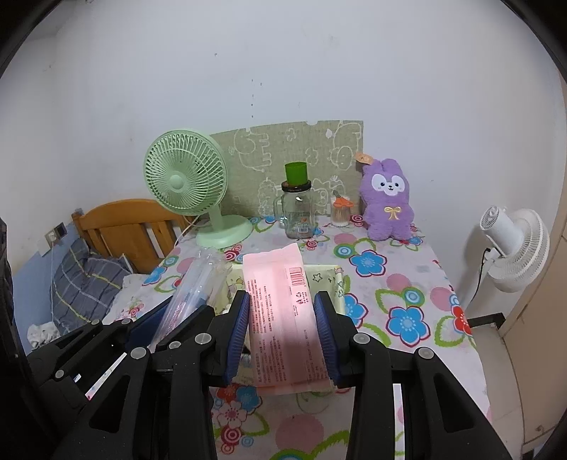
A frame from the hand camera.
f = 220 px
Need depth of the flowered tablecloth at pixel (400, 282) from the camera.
38.0 cm.

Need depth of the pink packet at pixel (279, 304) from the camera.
12.0 cm.

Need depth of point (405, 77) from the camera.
39.1 cm.

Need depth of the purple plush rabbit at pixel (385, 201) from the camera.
48.4 cm.

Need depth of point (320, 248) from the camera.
51.5 cm.

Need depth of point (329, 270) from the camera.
30.8 cm.

